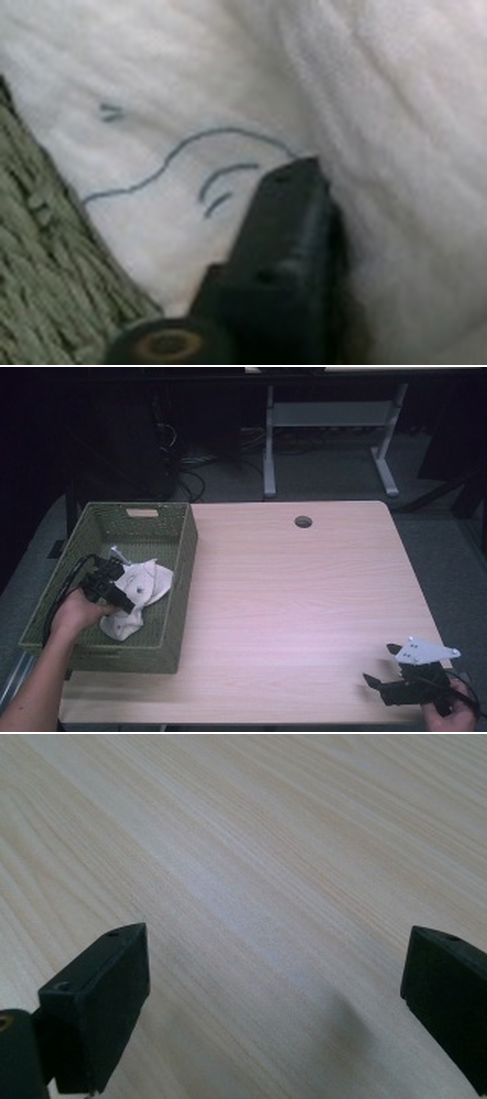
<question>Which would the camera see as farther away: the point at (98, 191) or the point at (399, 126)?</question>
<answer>The point at (98, 191)</answer>
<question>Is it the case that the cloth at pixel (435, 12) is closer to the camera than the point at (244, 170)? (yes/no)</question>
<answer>Yes</answer>
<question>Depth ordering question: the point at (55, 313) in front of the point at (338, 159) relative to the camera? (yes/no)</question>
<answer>No</answer>
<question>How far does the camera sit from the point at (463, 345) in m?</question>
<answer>0.088 m</answer>
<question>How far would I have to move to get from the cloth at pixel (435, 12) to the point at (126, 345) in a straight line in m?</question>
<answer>0.044 m</answer>
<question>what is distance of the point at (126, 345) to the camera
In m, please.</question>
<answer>0.071 m</answer>
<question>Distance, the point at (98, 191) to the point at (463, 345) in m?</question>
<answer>0.055 m</answer>
